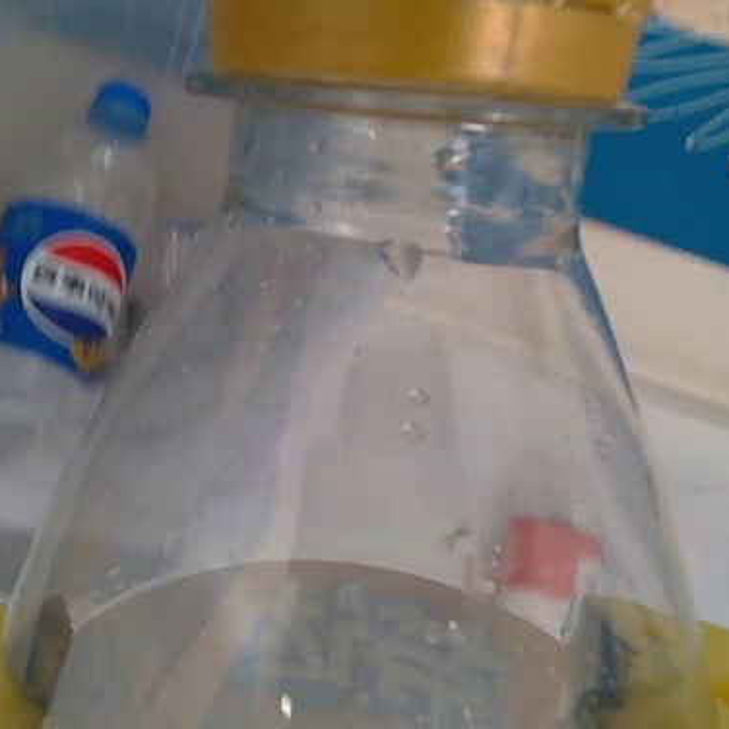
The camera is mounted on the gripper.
> Looking at the cap @ (119, 113), how wide is it, in millimetres?
29mm
> Determine whether the blue-capped bottle @ (41, 309) or the cap @ (119, 113) is closer to the camera.
The blue-capped bottle
